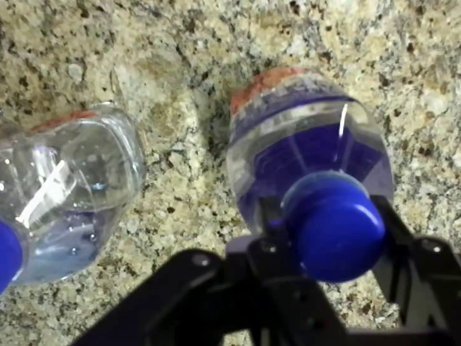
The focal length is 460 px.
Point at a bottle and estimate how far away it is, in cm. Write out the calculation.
Position in the image: (307, 155)
Edge pixels: (228, 174), (391, 174)
Size in pixels = 391 - 228 = 163 px
Physical size: about 6.8 cm
Distance = focal length * physical size / size in pixels = 460 * 6.8 / 163 = 19.2 cm
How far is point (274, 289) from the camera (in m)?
0.10
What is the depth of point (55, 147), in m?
0.20
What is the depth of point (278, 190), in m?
0.18
